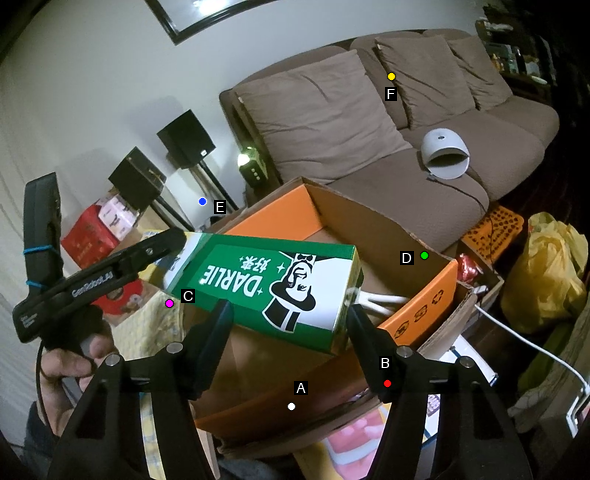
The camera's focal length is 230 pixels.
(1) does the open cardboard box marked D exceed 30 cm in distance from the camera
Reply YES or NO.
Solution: NO
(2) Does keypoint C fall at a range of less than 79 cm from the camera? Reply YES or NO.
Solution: YES
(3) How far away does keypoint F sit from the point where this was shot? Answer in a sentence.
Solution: As far as I can tell, keypoint F is 74.6 cm from the camera.
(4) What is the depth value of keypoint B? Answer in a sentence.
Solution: The camera sees keypoint B at a depth of 6.4 cm.
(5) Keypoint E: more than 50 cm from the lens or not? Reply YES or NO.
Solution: YES
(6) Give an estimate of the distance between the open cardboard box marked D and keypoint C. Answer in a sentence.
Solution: distance from the open cardboard box marked D to keypoint C is roughly 45.0 cm
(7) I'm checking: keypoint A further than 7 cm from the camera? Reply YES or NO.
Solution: YES
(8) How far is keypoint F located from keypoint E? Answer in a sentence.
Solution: The vector from keypoint F to keypoint E has a length of 114.6 cm.
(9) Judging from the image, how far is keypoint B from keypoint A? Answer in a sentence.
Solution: The distance from keypoint B to keypoint A is 10.1 cm.
